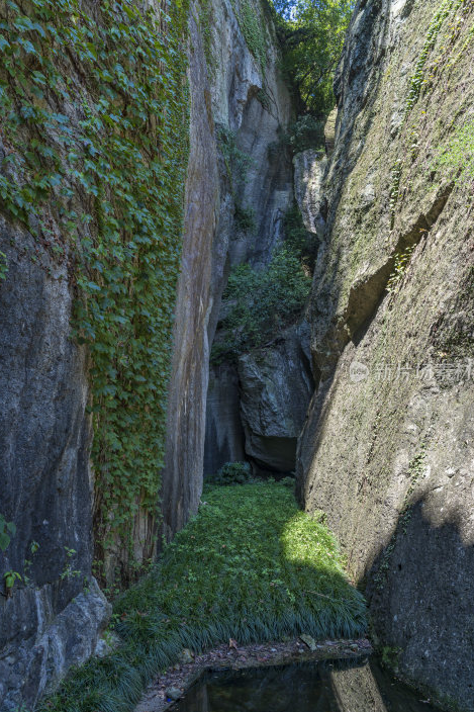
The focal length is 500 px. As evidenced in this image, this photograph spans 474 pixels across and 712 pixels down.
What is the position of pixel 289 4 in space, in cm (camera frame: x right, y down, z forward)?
(228, -1524, 2239)

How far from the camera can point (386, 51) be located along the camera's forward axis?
31.4ft

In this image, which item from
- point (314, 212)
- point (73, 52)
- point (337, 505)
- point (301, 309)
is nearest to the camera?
point (73, 52)

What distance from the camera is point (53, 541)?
367 cm

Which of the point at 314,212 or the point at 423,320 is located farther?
the point at 314,212

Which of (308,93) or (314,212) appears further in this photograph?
(308,93)

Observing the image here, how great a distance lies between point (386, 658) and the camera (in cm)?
478

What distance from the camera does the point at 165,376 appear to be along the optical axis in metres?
6.24

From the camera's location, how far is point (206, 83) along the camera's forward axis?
10528 millimetres

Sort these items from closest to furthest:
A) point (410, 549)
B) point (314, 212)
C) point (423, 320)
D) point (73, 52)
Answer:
point (73, 52), point (410, 549), point (423, 320), point (314, 212)

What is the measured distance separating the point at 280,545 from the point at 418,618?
266 centimetres

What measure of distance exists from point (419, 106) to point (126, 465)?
21.2 feet

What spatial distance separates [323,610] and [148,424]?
2832 mm

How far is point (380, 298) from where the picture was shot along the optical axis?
7.80 metres

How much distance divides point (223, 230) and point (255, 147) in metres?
6.74

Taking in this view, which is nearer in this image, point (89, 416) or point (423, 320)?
point (89, 416)

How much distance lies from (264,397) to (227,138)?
7426 millimetres

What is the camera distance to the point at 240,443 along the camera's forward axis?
49.3 ft

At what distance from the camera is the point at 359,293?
8120 millimetres

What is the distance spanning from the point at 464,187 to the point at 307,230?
42.1 feet

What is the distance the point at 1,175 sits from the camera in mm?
2925

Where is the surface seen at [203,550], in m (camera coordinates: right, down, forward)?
(-0.44, 2.59, 6.65)

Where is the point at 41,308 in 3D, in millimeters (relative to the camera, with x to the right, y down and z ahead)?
(-1329, -319, 3454)
